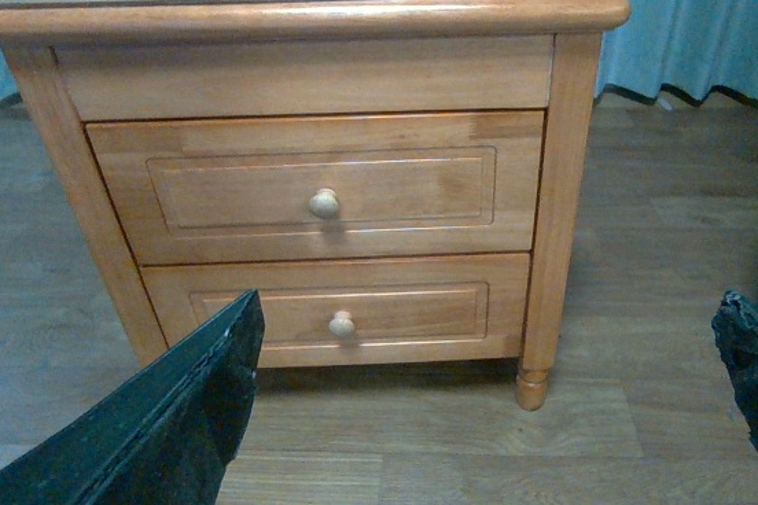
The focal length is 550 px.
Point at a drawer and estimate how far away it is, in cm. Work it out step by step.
Position in the image: (239, 190)
Edge pixels: (111, 194), (536, 180)
Size in the image = √((536 − 111)² + (194 − 180)²) = 425 px
Physical size ≈ 37.9 cm
Distance = focal length × physical size ÷ size in the image = 550 × 37.9 ÷ 425 = 49.0 cm
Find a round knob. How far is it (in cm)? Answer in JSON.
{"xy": [322, 203], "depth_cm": 47.5}
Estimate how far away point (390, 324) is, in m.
0.584
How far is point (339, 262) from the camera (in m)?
0.534
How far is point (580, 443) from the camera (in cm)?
63.2
